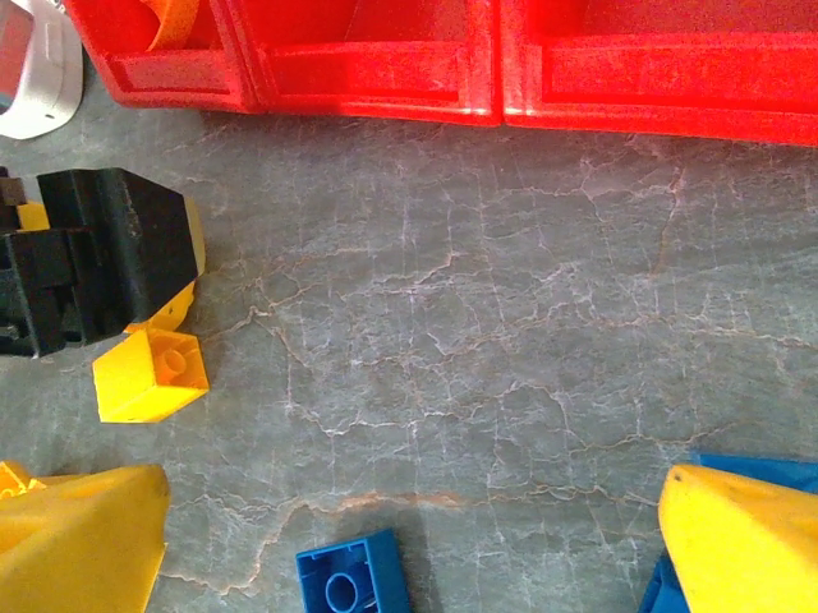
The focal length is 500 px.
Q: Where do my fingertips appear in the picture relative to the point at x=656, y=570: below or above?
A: In the picture, the fingertips are above the point at x=656, y=570.
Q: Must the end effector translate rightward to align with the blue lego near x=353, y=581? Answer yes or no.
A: No.
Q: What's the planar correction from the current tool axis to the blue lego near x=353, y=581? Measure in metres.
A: Go 0.022 metres left and 0.091 metres down.
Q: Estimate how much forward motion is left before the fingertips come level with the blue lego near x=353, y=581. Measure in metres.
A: 0.044 metres or so.
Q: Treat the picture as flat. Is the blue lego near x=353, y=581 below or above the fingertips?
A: In the picture, the blue lego near x=353, y=581 is below the fingertips.
